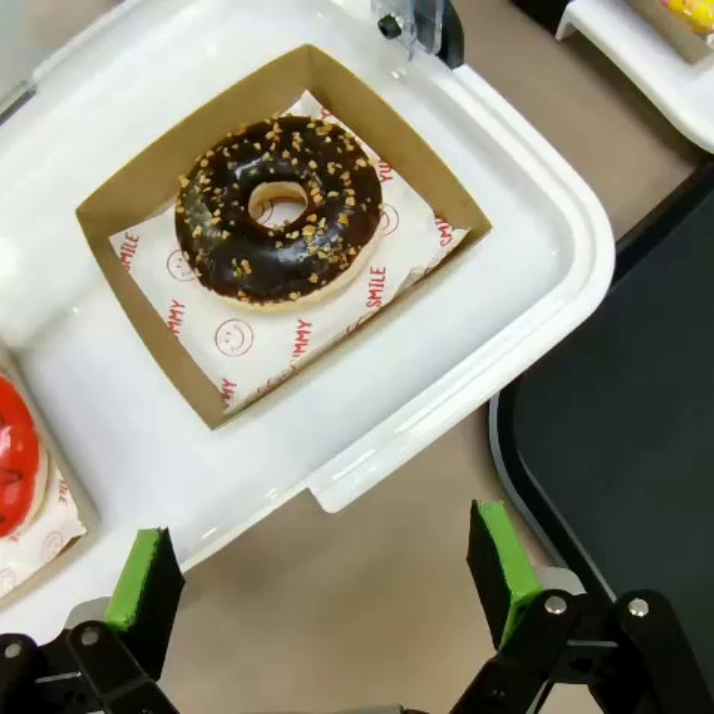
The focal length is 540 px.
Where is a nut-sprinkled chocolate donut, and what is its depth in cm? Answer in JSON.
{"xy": [302, 156], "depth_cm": 21.9}
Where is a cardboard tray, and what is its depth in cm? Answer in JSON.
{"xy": [140, 189], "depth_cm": 24.7}
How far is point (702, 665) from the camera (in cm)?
20.3
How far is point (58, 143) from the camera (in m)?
0.281
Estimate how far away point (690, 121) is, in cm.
20.7
